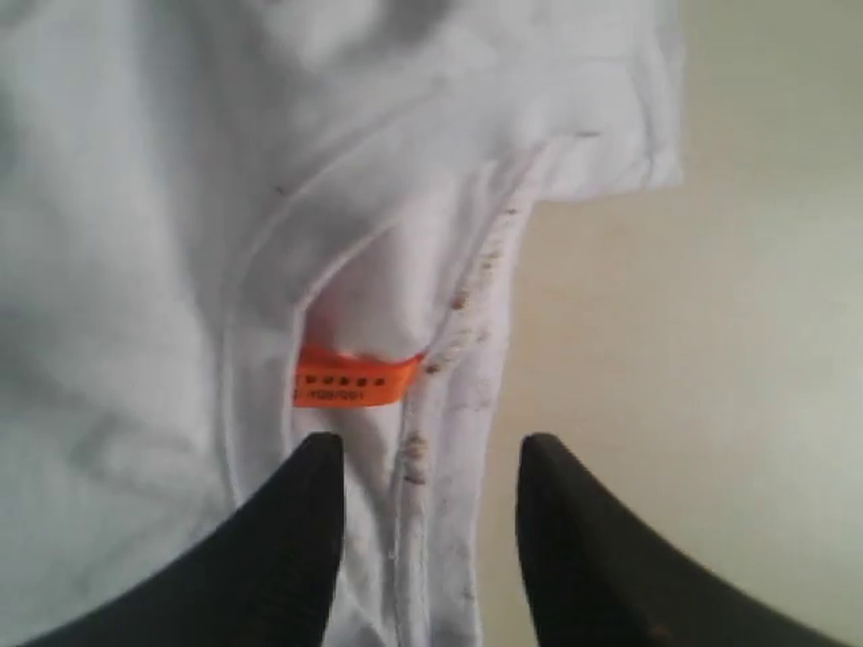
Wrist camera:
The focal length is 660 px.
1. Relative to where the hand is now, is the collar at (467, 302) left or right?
right
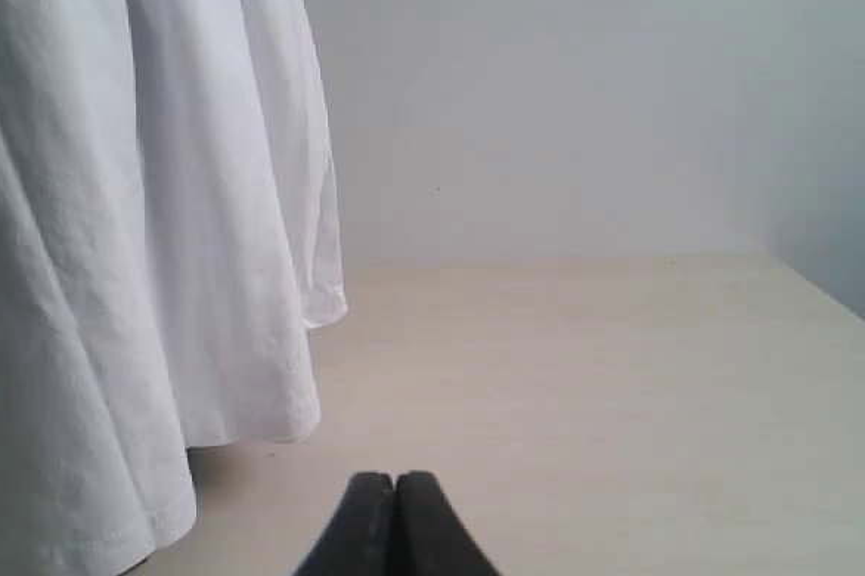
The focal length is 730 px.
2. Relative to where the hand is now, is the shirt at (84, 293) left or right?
left
